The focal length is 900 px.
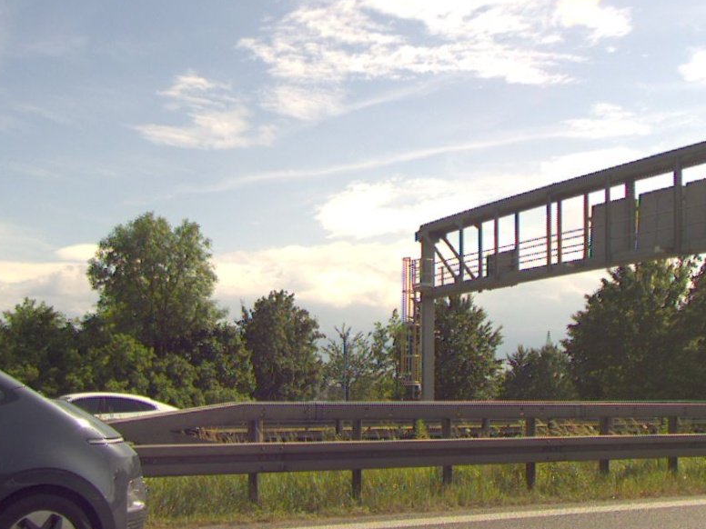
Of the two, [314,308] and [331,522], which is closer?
[331,522]

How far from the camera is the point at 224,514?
28.6 ft

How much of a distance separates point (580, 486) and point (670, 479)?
161 centimetres

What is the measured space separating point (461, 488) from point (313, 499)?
1899 millimetres

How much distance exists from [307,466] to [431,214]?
26.9m

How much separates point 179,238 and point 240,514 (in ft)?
96.3

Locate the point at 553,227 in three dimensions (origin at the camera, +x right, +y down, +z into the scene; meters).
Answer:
(6.84, -1.15, 32.17)

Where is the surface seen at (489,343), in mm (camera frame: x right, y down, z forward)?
(8060, 4579, 54644)

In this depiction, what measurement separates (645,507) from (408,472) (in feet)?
9.38

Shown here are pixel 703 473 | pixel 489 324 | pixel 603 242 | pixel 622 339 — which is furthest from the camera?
pixel 489 324

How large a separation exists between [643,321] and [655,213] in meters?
22.1

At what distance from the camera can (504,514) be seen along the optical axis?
923 centimetres

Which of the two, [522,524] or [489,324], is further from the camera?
[489,324]

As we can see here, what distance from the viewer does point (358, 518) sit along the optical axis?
8.70 metres

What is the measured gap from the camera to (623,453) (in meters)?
13.1

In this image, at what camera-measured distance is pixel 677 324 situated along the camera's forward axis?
49.1 metres

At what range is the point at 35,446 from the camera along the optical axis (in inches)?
217

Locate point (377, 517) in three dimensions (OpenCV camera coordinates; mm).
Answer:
(237, 2406, 8752)

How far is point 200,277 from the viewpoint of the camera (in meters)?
37.6

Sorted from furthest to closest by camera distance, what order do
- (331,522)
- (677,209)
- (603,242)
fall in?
(603,242) > (677,209) > (331,522)

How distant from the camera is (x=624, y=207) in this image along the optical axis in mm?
29707

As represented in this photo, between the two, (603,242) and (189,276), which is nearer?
(603,242)

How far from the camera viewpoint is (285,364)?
51045mm
